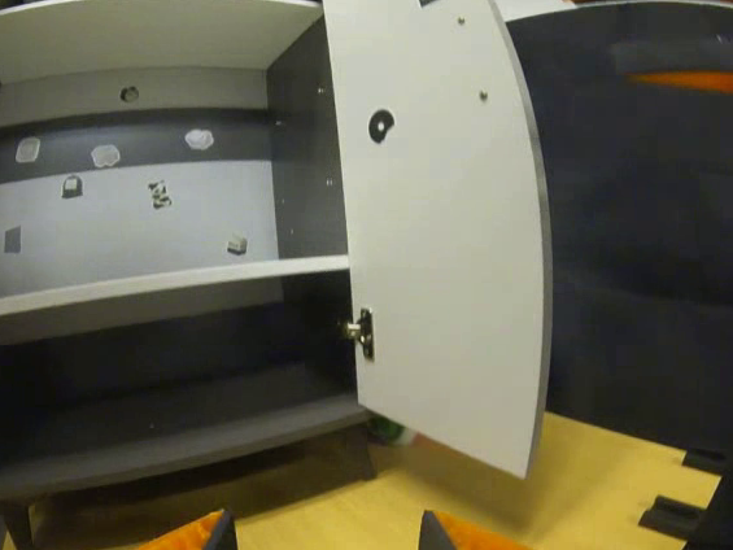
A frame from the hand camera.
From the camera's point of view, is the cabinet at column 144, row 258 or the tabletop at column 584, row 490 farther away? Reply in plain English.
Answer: It's the cabinet.
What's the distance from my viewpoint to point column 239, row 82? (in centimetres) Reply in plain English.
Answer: Approximately 66.9 centimeters.
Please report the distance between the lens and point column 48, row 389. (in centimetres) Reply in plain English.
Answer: The camera is 47.0 centimeters from point column 48, row 389.
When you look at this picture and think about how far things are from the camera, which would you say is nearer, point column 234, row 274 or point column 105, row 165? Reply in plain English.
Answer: Point column 234, row 274 is closest.
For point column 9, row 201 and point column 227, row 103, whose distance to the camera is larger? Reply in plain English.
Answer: That would be point column 227, row 103.
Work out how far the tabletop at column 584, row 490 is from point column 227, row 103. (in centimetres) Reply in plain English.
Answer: ~88.2 centimeters
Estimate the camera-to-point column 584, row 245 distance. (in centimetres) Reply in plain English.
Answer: That's 97.3 centimeters.
